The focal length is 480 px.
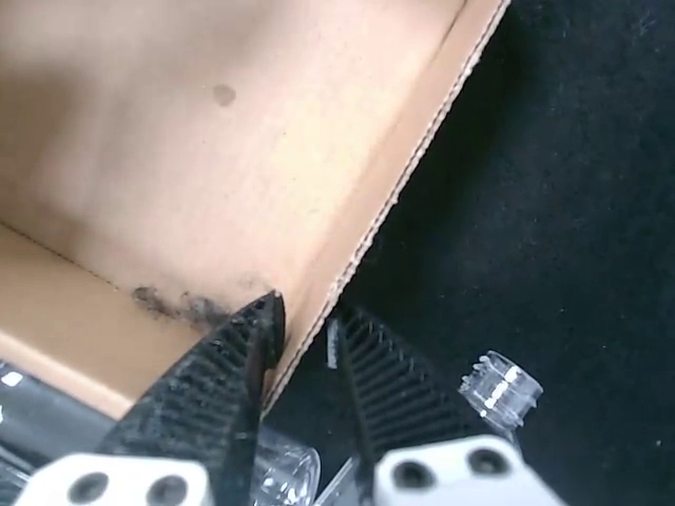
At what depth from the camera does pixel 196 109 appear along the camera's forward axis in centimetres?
15.0

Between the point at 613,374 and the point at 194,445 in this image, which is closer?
the point at 194,445

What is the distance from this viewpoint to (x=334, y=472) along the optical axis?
0.514 ft

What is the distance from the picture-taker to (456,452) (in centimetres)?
8.0

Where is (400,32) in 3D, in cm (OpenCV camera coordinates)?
(2.2, -6.7, 15.0)

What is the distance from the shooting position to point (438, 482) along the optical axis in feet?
0.245

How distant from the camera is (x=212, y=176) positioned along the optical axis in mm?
148

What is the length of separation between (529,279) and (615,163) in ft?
0.148

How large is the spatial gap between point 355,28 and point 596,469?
0.161 metres

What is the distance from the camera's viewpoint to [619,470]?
15.7 centimetres

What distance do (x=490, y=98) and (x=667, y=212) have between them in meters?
0.067

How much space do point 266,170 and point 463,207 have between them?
0.063 m

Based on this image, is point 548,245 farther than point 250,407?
Yes

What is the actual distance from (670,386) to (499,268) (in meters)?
0.069

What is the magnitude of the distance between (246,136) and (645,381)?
0.494 feet

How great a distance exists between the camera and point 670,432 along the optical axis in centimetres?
15.7

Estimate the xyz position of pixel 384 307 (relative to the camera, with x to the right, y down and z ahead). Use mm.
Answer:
(17, 20, 153)

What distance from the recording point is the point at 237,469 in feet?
0.290

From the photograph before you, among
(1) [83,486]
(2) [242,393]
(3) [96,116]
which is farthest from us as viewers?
(3) [96,116]

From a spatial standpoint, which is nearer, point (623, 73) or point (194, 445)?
point (194, 445)

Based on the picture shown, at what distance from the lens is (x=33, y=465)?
0.499 feet

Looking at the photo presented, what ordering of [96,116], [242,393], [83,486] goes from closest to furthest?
[83,486], [242,393], [96,116]

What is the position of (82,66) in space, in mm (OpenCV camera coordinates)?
(-77, -55, 148)
